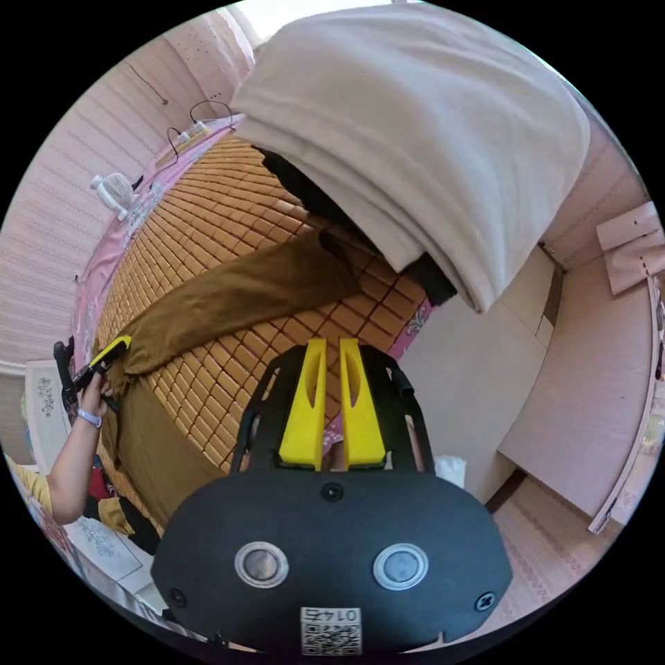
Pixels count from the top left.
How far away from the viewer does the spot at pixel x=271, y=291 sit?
approx. 23.3 centimetres

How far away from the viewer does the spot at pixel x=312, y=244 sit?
approx. 23.0 centimetres

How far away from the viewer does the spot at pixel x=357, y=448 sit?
approx. 6.0 centimetres

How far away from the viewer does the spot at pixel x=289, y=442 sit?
approx. 6.2 centimetres

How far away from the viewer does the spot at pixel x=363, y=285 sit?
approx. 22.2 centimetres

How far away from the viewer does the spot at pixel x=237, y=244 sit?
approx. 25.3 centimetres

